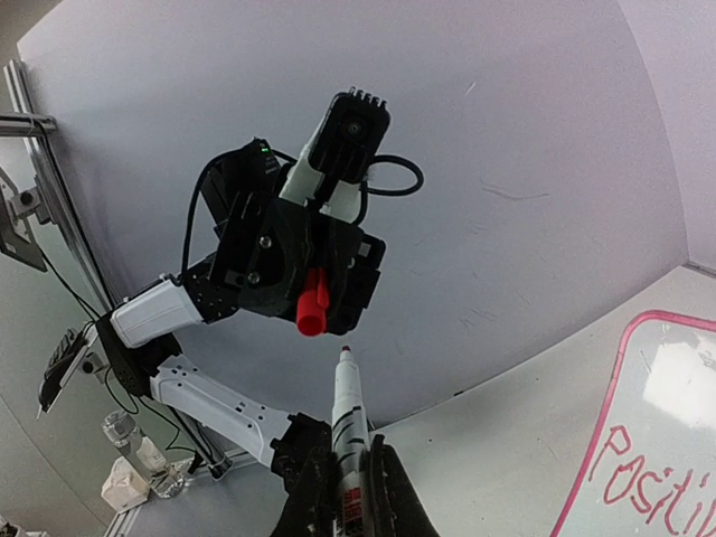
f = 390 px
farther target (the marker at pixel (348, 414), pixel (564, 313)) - pixel (564, 313)
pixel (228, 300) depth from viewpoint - 346 millimetres
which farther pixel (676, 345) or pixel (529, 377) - pixel (529, 377)
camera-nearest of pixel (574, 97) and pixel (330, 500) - pixel (330, 500)
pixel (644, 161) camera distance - 554 millimetres
